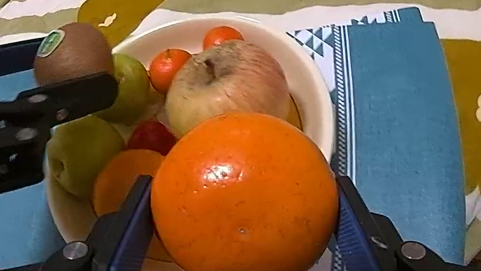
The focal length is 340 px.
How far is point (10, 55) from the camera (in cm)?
16.9
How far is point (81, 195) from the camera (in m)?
0.198
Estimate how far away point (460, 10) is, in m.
0.461
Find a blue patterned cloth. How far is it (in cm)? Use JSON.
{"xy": [396, 107], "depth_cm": 21.0}
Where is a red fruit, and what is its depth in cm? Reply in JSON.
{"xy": [152, 137], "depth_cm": 19.9}
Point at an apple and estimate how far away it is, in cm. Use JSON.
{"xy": [227, 82], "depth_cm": 17.3}
